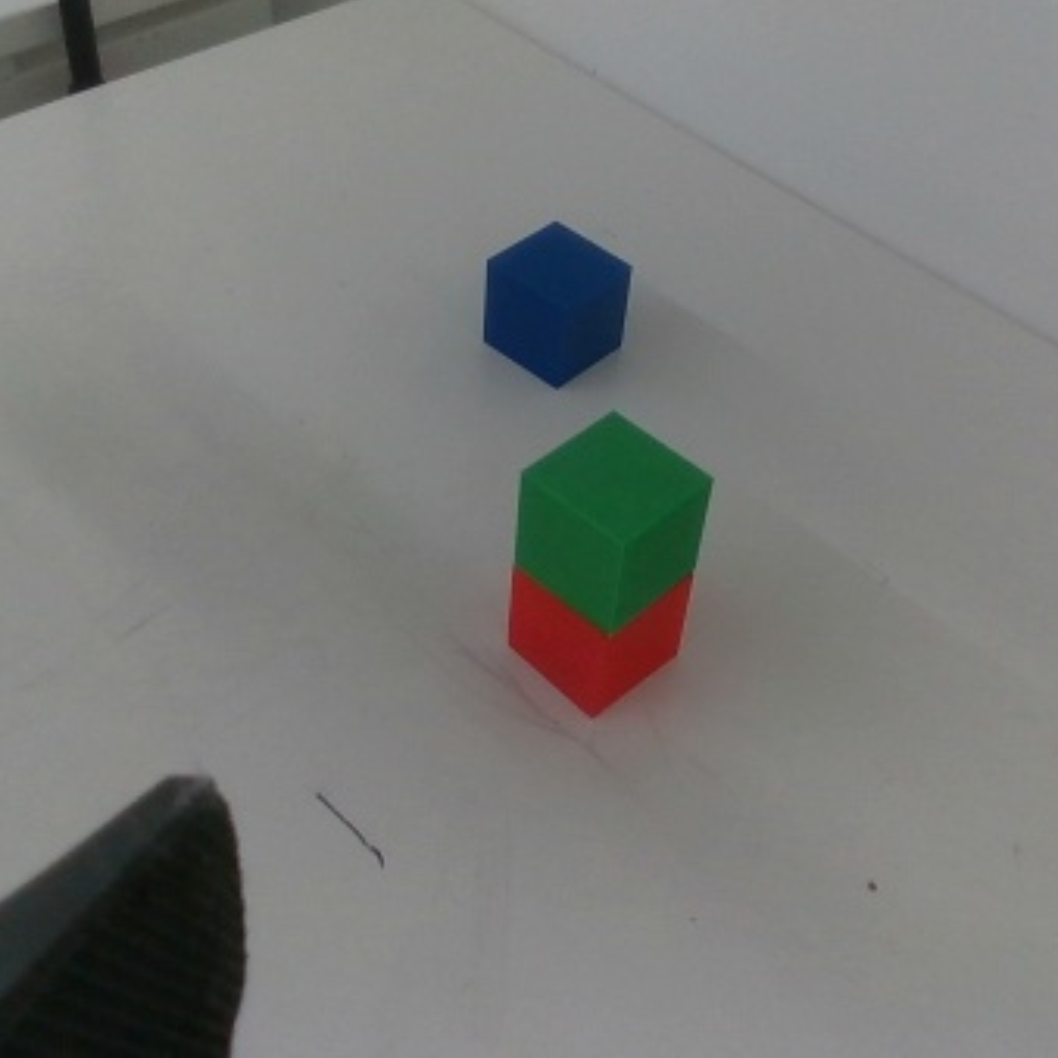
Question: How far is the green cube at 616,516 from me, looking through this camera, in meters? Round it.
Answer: 0.50 m

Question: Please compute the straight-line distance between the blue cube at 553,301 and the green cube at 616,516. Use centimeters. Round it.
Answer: 18 cm

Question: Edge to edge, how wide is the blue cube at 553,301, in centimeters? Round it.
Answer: 8 cm

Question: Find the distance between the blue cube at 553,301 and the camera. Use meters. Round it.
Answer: 0.65 m

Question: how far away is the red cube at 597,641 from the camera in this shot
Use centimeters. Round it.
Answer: 53 cm

